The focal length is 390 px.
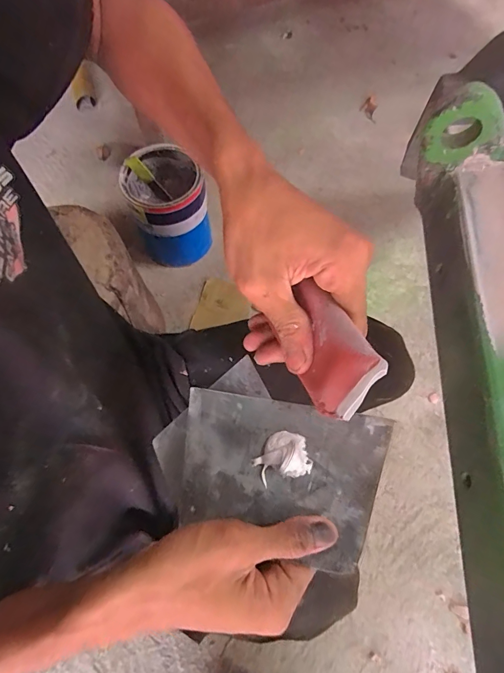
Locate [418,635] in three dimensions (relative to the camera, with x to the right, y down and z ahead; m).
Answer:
(0.272, 0.487, 0.637)

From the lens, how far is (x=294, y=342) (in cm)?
23.7

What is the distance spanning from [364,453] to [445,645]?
61.2 cm

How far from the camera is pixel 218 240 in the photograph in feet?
3.10

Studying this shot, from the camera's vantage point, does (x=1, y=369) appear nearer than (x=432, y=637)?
Yes

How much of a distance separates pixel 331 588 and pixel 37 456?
1.473 ft

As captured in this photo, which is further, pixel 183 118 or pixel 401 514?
pixel 401 514

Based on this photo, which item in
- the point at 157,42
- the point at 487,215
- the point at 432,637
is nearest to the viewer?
the point at 487,215

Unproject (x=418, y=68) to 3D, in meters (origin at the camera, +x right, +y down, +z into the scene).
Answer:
(0.523, -0.842, 1.227)

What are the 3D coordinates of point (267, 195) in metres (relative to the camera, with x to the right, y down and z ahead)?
(0.009, -0.081, 0.224)

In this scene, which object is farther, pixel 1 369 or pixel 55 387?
pixel 55 387

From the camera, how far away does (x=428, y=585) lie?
666 mm

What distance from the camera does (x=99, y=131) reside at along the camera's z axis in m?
1.14

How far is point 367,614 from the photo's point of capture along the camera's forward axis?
649mm

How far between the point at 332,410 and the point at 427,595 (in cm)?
64.8

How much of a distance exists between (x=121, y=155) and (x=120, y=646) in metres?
1.13

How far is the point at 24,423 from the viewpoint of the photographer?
0.26m

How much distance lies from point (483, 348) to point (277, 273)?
0.426ft

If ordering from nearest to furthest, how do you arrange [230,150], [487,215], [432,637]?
[230,150], [487,215], [432,637]

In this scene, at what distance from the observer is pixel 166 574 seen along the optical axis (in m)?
0.21

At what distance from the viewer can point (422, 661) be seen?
622mm

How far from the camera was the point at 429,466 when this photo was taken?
736mm

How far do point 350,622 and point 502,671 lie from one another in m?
0.56
